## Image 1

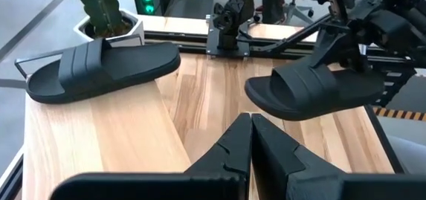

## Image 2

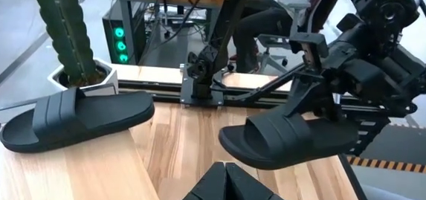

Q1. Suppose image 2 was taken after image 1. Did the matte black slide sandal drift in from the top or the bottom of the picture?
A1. the top

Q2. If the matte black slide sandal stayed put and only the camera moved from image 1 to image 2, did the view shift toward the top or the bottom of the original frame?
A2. the top

